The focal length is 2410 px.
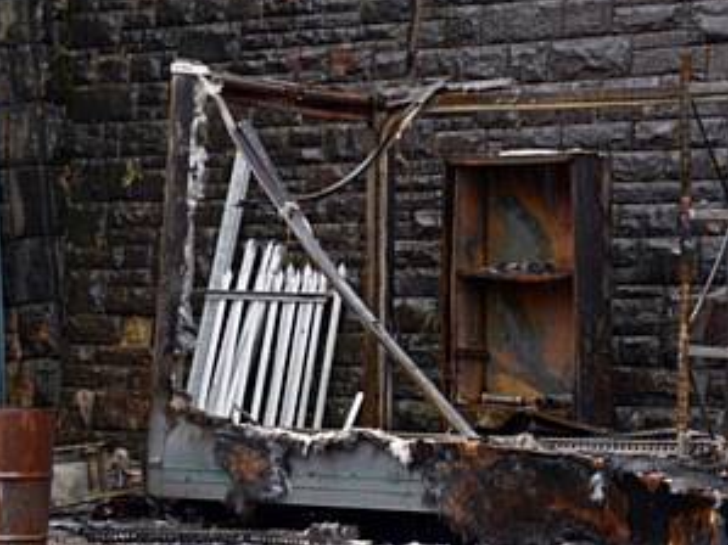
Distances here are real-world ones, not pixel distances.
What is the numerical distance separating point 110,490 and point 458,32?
3.72 m

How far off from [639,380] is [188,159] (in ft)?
10.2

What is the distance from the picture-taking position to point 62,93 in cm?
1793

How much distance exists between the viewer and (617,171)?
586 inches

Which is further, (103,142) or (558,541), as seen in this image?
(103,142)

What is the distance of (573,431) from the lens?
14.1 metres

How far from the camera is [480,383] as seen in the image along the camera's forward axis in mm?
14813

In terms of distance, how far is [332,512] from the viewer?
1338 cm

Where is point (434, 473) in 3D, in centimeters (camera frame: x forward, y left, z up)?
(1252, -37, -105)

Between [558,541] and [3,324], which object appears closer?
[558,541]

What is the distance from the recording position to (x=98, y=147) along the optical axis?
1774 cm

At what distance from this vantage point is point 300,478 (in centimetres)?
1305

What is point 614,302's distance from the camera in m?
14.7

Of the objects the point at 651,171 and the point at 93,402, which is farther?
the point at 93,402

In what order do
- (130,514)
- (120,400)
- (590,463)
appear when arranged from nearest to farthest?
(590,463)
(130,514)
(120,400)

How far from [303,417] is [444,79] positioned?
2.40 meters

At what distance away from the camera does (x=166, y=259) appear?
45.0ft

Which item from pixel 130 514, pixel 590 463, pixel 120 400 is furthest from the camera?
pixel 120 400

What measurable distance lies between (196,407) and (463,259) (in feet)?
7.08

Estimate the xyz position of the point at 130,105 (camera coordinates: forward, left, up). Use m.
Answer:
(17.56, 1.69, 1.21)

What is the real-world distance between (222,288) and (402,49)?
79.3 inches

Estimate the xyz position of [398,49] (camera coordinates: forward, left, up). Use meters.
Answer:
(16.00, -0.23, 1.48)

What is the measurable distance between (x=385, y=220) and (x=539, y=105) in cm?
148
